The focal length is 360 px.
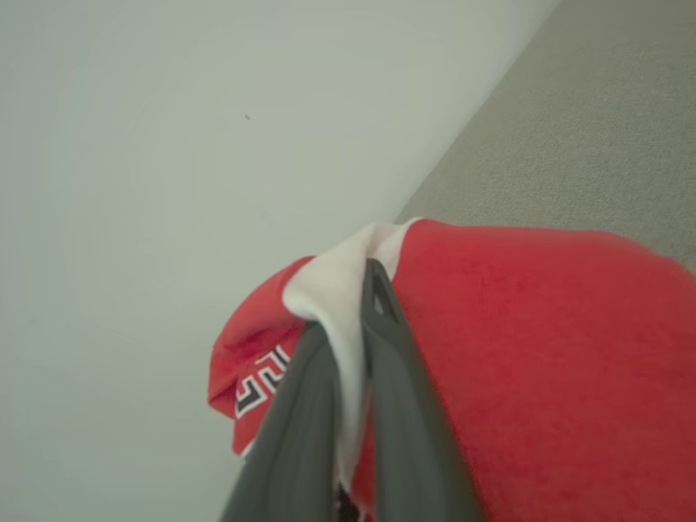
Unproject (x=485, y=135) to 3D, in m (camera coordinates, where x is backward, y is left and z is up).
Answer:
(-0.372, -0.142, 0.129)

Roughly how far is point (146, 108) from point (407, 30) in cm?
37.7

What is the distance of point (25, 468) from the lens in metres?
0.392

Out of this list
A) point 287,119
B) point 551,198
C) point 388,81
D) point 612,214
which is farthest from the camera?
point 388,81

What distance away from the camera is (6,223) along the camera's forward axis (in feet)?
1.084

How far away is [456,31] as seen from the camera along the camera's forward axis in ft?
1.773

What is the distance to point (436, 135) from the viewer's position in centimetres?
45.5

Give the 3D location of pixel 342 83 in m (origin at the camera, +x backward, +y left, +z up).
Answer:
(-0.485, 0.007, 0.241)

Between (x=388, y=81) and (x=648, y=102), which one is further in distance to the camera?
(x=388, y=81)

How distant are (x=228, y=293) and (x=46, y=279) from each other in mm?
194

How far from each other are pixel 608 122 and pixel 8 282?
22.09 inches

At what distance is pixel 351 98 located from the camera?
0.497 metres

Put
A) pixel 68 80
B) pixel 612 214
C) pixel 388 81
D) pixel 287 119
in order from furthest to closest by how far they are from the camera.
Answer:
1. pixel 388 81
2. pixel 287 119
3. pixel 68 80
4. pixel 612 214

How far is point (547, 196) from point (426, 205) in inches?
4.58

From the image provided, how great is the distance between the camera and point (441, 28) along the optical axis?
1.737 ft

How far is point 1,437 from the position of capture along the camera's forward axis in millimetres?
371

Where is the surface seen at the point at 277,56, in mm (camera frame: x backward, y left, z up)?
(-430, 85, 248)

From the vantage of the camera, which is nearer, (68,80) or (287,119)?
(68,80)

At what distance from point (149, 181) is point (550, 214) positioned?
389 mm

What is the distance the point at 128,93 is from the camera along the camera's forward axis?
35.9 centimetres

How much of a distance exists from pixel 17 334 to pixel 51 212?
0.135 meters

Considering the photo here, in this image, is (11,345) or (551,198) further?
(11,345)

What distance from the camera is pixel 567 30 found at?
0.410 m
